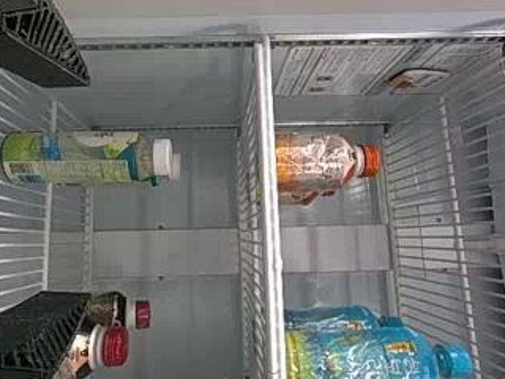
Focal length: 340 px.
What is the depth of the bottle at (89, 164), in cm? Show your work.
True span ≈ 5.8 cm
Edges: (89, 131), (89, 185)
Span in pixels = 185 - 131 = 54 px
Depth = focal length * true span / span in pixels = 340 * 5.8 / 54 = 36.5 cm
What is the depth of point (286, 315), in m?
0.49
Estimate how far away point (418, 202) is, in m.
0.60
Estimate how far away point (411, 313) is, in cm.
60.8
